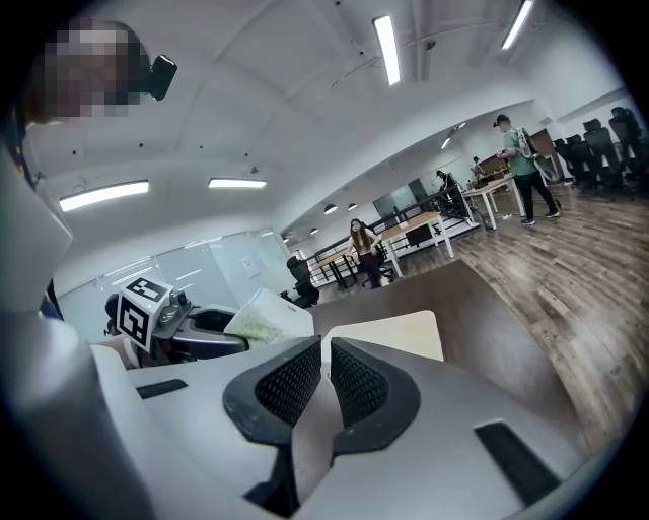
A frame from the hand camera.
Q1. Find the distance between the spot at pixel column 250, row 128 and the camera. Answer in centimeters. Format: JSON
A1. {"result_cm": 211.1}

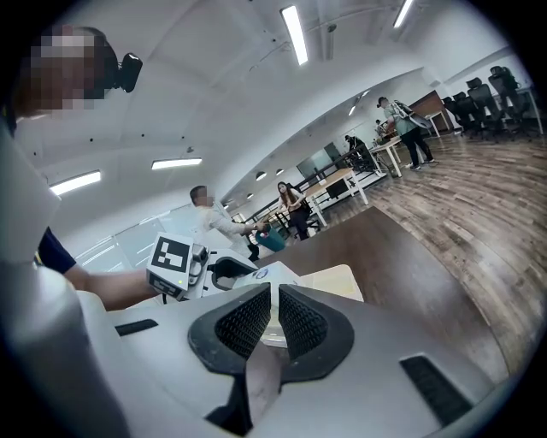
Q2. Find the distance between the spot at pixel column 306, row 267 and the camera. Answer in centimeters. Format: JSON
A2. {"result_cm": 47.8}

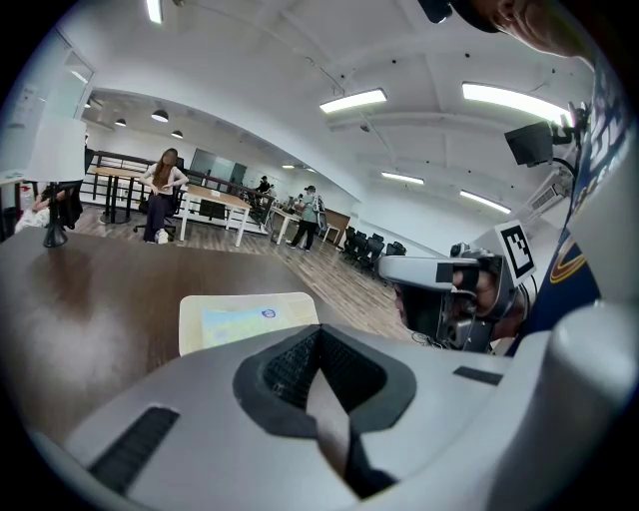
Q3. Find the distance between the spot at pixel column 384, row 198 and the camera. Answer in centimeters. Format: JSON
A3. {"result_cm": 497.7}

